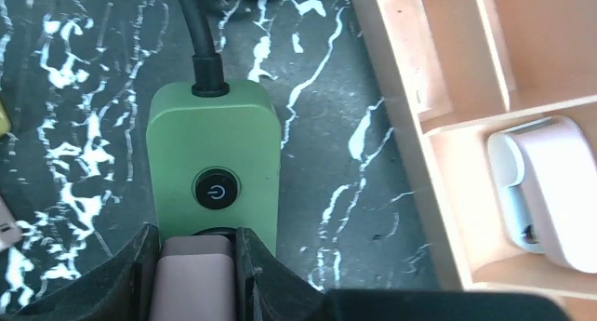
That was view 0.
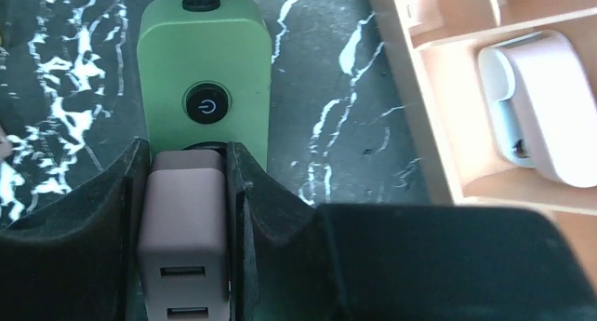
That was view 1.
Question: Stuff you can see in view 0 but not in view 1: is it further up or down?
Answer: up

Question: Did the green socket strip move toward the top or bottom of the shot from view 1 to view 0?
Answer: bottom

